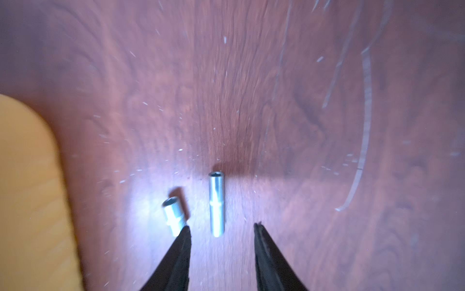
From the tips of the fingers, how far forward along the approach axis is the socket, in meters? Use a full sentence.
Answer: In the gripper's forward direction, the gap from the tips to the socket measures 0.03 meters.
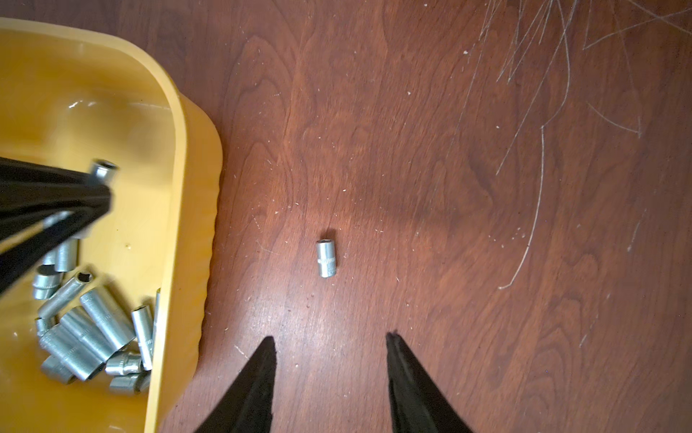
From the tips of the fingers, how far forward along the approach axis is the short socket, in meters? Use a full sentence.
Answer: In the gripper's forward direction, the gap from the tips to the short socket measures 0.08 meters.
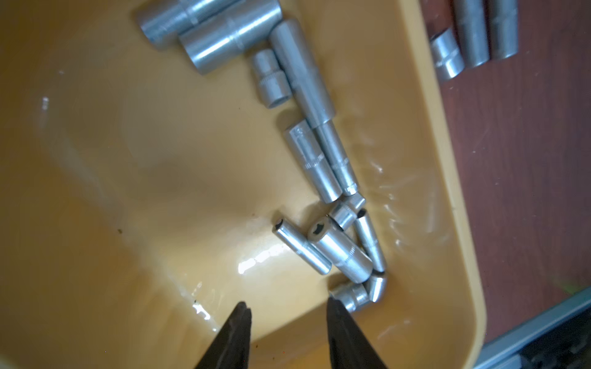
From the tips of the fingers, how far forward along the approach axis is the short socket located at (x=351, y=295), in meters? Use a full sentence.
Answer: In the gripper's forward direction, the gap from the tips to the short socket located at (x=351, y=295) measures 0.04 meters.
